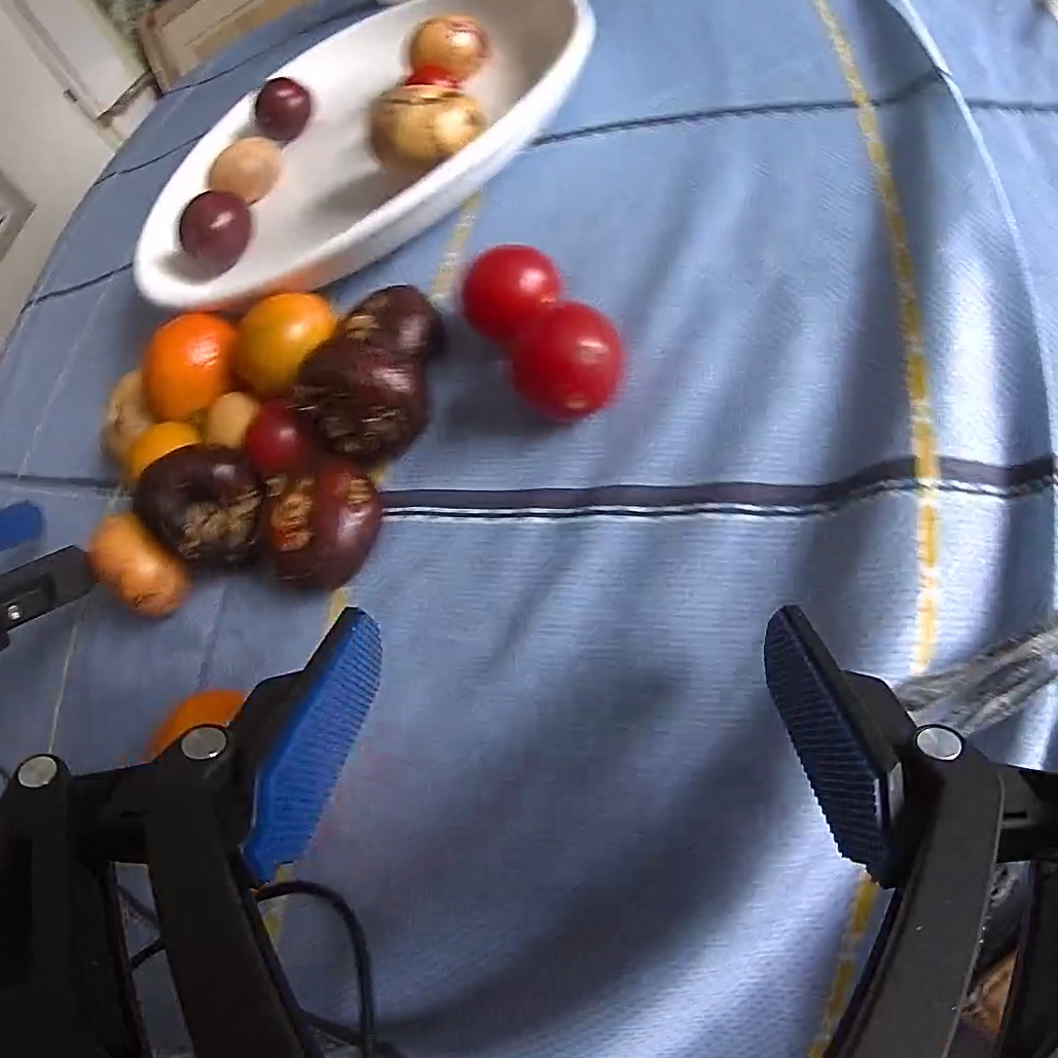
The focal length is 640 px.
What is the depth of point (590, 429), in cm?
17.4
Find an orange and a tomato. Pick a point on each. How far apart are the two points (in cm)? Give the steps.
Orange: at (283, 327), depth ≈ 19.3 cm
Tomato: at (569, 351), depth ≈ 15.8 cm
Difference in the image plane ≈ 9.7 cm
Depth difference = 19.3 - 15.8 = 3.5 cm
Straight-line distance = √(difference in the image plane² + depth difference²) = √(9.7² + 3.5²) = 10.3 cm
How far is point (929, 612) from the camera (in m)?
0.117
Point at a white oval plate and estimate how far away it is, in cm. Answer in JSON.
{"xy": [340, 212], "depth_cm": 25.6}
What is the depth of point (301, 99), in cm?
30.1
